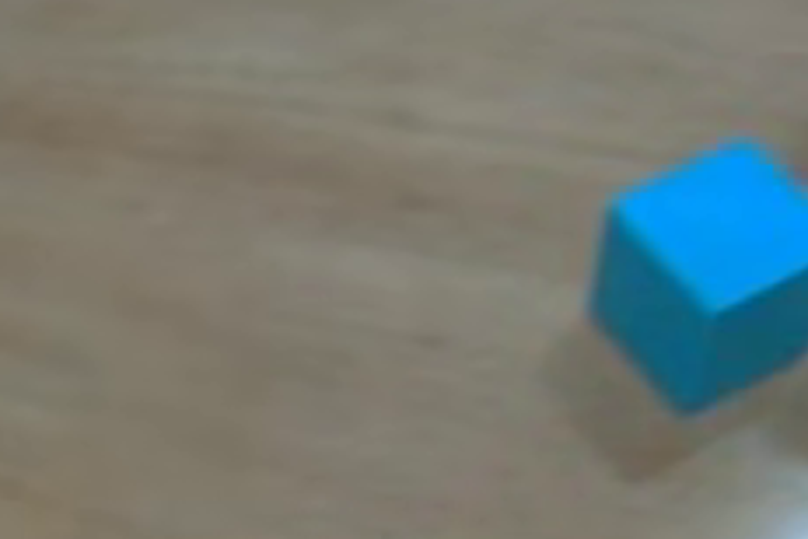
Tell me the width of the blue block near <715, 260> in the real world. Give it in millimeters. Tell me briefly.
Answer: About 41 millimetres across.
